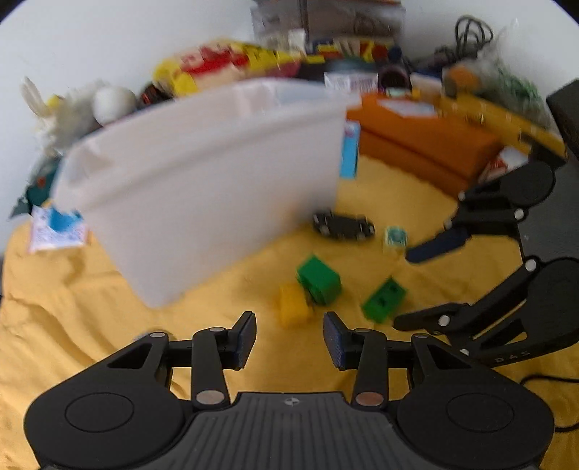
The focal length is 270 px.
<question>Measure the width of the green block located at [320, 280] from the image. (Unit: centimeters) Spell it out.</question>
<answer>Three centimetres</answer>
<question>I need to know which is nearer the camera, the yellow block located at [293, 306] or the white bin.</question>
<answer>The white bin</answer>
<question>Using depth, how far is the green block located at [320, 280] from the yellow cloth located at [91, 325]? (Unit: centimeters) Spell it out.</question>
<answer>Twenty-two centimetres</answer>
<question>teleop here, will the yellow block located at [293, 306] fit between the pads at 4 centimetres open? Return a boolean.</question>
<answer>True</answer>
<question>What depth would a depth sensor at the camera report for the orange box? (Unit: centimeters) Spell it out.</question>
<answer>Thirty-one centimetres</answer>
